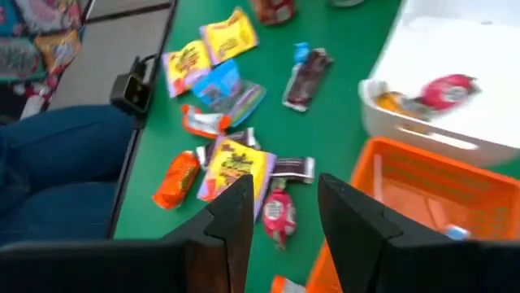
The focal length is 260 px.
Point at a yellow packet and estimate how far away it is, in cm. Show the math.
Position in the image: (230, 37)
Endpoints: (206, 45), (251, 24)
Span in the image = √((251 − 206)² + (45 − 24)²) = 50 px
Physical span ≈ 7.4 cm
Depth = focal length × physical span ÷ span in the image = 260 × 7.4 ÷ 50 = 38.5 cm
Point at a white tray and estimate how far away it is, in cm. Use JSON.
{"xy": [453, 36], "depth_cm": 30.2}
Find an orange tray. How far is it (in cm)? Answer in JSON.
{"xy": [444, 192], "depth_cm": 23.9}
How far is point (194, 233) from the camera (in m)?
0.062
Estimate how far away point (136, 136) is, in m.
0.391
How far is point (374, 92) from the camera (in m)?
0.274
